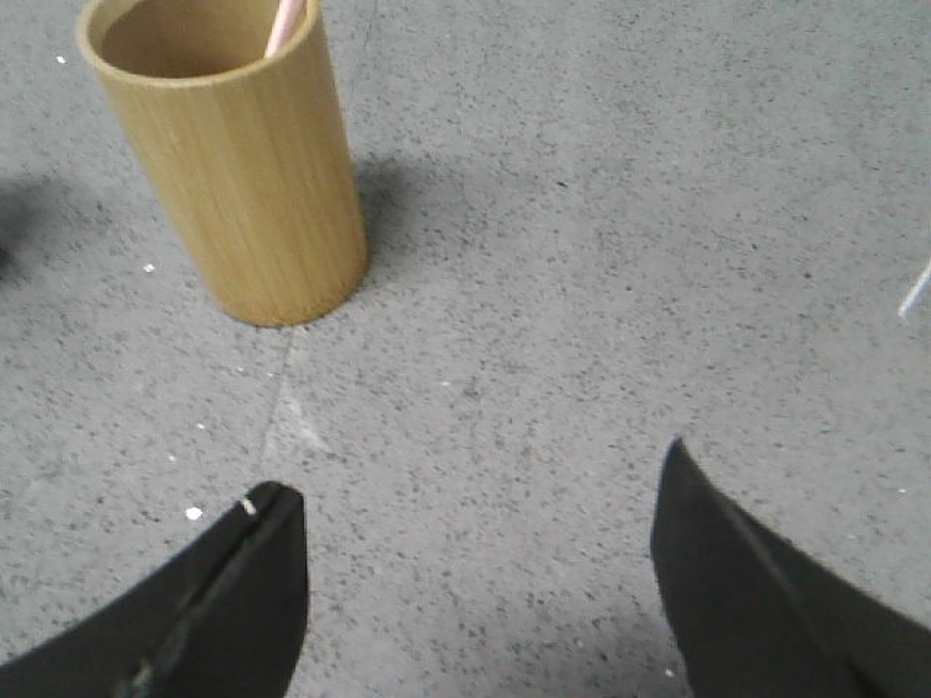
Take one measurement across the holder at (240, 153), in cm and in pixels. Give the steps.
Actual size ≈ 7.6 cm
Edge pixels: (145, 172), (345, 131)
Size in pixels = √((345 - 145)² + (172 - 131)²) = 204 px
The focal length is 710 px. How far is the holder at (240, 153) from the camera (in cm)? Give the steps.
Depth = focal length · actual size / size in pixels = 710 · 7.6 / 204 = 26.5 cm
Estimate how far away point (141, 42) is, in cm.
27.2
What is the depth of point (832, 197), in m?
0.36
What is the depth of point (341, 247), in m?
0.31
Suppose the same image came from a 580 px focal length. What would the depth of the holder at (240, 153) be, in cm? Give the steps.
Depth = focal length · actual size / size in pixels = 580 · 7.6 / 204 = 21.6 cm
